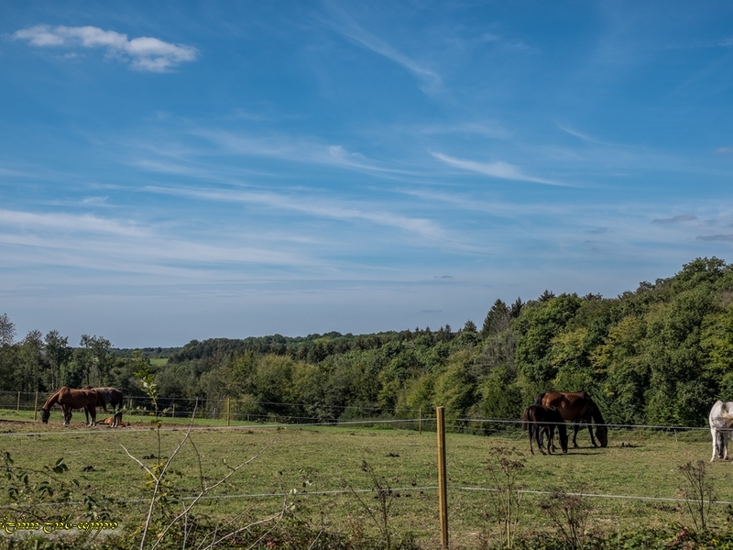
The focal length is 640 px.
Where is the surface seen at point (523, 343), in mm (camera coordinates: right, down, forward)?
(9856, 4289, 39771)

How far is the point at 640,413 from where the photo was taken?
1114 inches

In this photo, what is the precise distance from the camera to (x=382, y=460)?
42.2 feet

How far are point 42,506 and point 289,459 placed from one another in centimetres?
608

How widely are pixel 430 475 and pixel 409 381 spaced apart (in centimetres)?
3570

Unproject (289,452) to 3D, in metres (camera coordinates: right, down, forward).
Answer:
(-1.70, 3.94, 14.17)

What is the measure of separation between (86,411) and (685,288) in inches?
1317

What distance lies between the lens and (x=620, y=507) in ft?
25.3

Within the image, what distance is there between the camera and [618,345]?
107ft

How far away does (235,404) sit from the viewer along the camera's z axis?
136ft

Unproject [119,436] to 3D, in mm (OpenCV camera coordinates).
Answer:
(-6423, 4213, 16691)

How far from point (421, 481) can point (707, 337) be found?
20951mm

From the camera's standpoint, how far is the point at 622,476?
11040 mm

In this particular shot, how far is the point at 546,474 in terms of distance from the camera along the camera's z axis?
11133mm

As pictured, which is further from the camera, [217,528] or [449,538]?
[449,538]

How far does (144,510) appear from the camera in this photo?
7063mm

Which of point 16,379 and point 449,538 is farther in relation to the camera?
point 16,379

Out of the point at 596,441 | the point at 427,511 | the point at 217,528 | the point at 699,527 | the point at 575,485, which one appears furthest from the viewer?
the point at 596,441

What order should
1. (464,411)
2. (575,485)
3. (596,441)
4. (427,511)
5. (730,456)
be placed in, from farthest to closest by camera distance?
(464,411) → (596,441) → (730,456) → (575,485) → (427,511)

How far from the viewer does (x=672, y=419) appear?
2583 centimetres

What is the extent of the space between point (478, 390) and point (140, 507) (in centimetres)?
3292

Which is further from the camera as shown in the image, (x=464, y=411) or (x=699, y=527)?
(x=464, y=411)

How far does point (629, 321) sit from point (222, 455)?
26.0 m
